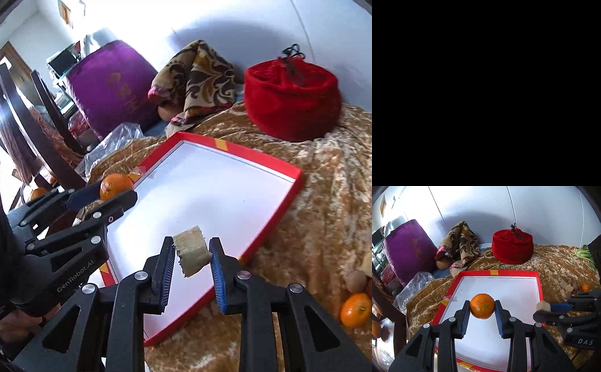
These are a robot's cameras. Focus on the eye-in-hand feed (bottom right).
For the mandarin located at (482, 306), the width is 3.3 cm.
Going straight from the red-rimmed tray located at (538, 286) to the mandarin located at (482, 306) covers 17.8 cm.
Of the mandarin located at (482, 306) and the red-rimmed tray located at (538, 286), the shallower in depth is the mandarin.
